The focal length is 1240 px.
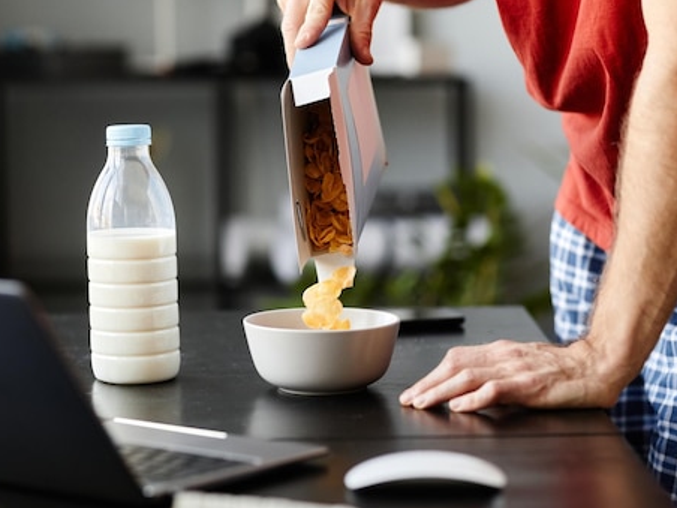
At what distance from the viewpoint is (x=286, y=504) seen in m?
0.82

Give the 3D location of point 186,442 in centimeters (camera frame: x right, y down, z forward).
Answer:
(-12, 15, 96)

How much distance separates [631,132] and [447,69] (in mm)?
3109

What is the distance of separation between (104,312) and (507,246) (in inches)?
114

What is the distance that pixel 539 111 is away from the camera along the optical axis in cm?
447

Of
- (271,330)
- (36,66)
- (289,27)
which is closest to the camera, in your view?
(271,330)

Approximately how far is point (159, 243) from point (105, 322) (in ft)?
0.32

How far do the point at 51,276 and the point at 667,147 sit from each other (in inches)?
142

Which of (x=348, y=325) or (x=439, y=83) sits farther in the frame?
(x=439, y=83)

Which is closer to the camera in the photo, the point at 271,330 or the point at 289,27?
the point at 271,330

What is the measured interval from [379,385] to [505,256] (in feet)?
9.51

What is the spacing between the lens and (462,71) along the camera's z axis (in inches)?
177

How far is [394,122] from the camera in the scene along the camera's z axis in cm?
454

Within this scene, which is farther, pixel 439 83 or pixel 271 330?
pixel 439 83

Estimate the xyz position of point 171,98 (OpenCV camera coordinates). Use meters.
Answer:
(-0.61, -0.57, 4.55)

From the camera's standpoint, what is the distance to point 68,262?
457 cm

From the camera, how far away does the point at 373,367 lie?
47.0 inches

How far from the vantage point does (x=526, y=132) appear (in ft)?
14.7

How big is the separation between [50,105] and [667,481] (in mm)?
3499

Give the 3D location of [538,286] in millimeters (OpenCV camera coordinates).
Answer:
(706, 116, 4412)

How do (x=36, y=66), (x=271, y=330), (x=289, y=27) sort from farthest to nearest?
(x=36, y=66) → (x=289, y=27) → (x=271, y=330)

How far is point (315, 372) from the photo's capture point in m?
1.17

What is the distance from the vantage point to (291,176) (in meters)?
1.19
